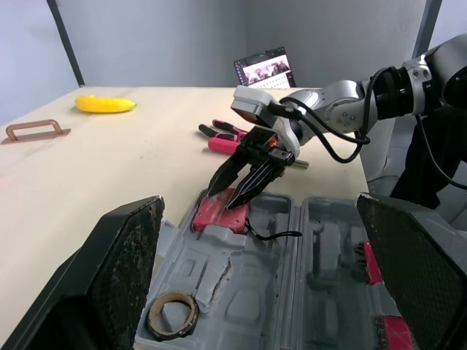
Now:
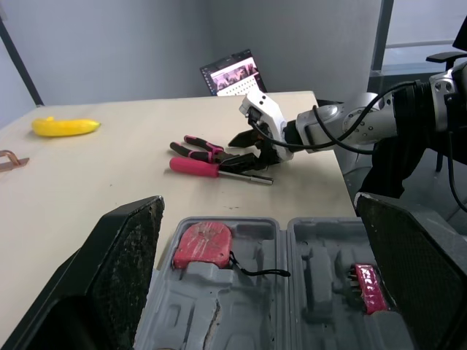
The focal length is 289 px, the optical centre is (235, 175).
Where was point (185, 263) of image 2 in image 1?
[203, 226]
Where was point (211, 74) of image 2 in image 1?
[244, 68]
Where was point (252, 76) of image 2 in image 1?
[284, 74]
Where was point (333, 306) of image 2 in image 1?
[337, 275]
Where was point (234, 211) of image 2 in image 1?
hidden
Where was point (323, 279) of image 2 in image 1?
[331, 251]
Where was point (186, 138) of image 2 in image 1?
[214, 121]
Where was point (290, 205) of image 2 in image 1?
[307, 188]
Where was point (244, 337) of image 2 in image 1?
[250, 292]
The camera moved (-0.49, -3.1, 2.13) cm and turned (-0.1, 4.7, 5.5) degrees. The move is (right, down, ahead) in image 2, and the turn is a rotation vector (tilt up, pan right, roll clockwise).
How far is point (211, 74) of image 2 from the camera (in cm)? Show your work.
Match in image 1: (244, 68)
Lens distortion: small
Corrected for the turn = (244, 68) rotated by (0.1, -4.7, -5.5) degrees = (210, 68)
Parallax in y = 68 - 74 = -6 px, too small to triangulate
Depth ~ 93.6 cm
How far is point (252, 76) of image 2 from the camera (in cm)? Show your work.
Match in image 1: (284, 74)
Lens distortion: small
Corrected for the turn = (284, 74) rotated by (0.1, -4.7, -5.5) degrees = (250, 71)
Parallax in y = 71 - 76 = -5 px, too small to triangulate
Depth ~ 108.0 cm
